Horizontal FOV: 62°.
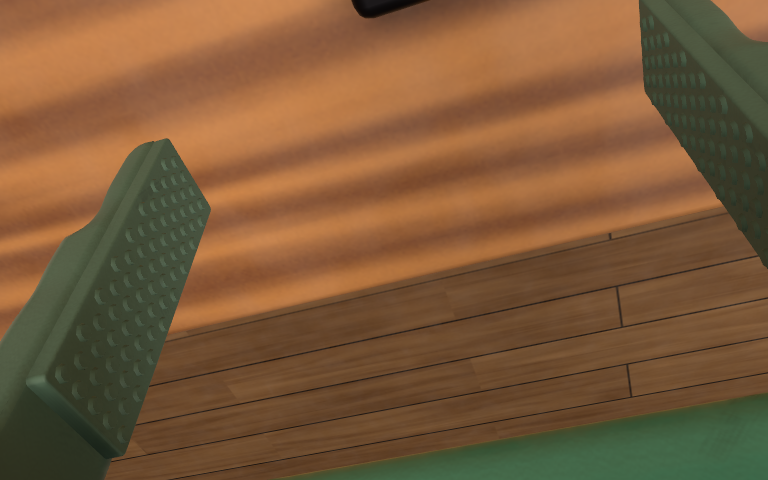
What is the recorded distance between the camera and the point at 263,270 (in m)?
0.414

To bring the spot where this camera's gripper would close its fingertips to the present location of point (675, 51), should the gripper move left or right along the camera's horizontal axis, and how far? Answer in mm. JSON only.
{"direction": "right", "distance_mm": 48}

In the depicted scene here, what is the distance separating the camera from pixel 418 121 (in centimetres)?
34.4

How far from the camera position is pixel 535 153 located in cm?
35.6

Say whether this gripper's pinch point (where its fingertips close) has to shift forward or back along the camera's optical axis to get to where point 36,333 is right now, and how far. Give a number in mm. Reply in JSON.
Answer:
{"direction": "back", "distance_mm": 43}

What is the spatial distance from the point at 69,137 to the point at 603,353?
1451mm

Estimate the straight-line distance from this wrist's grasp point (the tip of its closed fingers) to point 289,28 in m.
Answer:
0.192

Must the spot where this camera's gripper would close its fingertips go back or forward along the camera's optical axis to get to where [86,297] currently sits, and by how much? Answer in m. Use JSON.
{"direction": "back", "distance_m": 0.037}

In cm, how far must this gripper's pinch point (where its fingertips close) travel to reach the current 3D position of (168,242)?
5.8

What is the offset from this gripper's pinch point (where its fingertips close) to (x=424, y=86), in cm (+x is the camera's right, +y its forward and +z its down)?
(1.7, 18.8, -5.2)

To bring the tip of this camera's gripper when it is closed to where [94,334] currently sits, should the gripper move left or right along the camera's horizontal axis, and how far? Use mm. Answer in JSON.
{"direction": "left", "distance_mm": 52}

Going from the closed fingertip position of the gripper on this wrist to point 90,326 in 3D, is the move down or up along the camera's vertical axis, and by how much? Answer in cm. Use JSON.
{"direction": "down", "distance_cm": 4.2}

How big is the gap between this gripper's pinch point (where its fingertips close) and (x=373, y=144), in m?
0.212

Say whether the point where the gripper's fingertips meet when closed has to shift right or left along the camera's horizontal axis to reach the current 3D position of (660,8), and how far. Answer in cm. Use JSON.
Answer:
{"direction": "right", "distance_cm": 4.8}

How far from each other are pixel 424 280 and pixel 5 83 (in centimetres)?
114.0

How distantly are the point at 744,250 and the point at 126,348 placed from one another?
4.880 feet

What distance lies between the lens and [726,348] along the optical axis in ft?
5.097

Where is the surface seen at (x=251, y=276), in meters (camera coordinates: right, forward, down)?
(-0.087, 0.417, 0.024)

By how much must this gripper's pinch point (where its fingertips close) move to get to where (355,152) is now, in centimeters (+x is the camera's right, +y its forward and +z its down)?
(-2.0, 21.4, -2.1)

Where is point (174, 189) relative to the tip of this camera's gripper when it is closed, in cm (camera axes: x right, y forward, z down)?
(-5.1, 0.1, 1.7)
